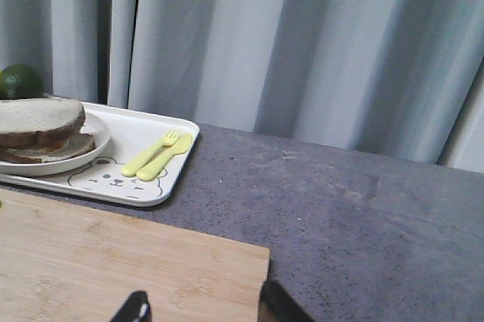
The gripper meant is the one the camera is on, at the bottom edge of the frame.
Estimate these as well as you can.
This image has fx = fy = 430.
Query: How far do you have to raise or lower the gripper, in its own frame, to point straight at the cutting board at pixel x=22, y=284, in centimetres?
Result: 11.6 down
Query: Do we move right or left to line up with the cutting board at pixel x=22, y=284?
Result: left
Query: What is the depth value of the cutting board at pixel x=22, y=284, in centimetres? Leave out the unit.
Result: 35.0
